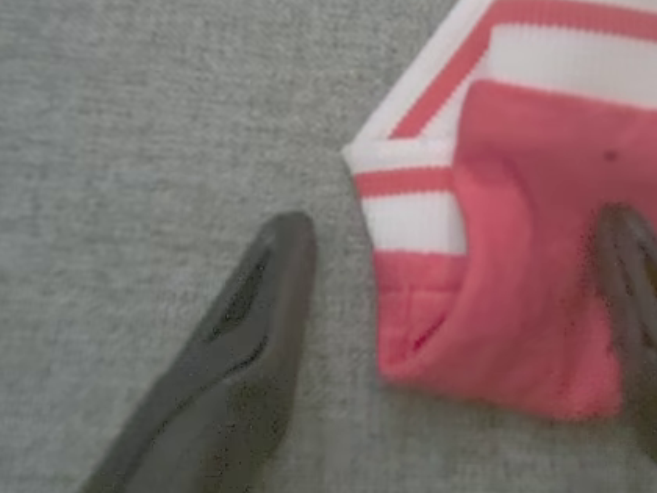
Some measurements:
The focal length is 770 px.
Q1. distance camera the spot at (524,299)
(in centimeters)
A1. 9.3 cm

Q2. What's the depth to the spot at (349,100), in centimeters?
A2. 11.2 cm

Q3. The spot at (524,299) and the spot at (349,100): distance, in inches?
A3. 1.6 in

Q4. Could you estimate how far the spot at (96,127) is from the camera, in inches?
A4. 4.3 in

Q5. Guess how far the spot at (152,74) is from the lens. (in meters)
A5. 0.112 m

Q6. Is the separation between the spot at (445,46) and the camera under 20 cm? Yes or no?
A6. yes

